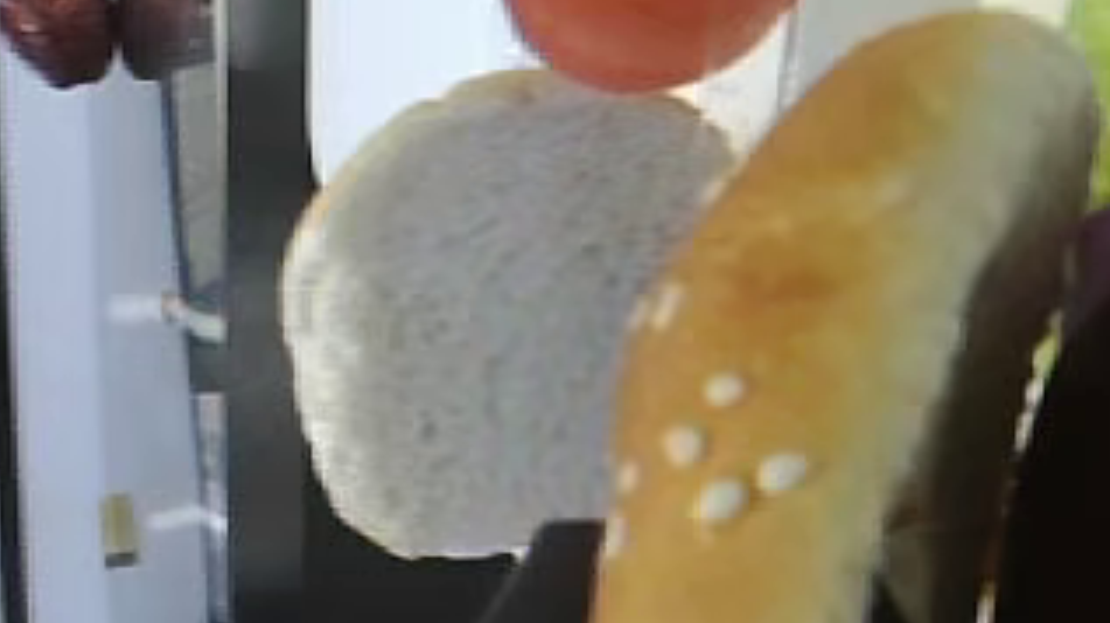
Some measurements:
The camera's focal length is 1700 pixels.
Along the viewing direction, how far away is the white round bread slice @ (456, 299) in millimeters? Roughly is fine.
Roughly 269 millimeters.
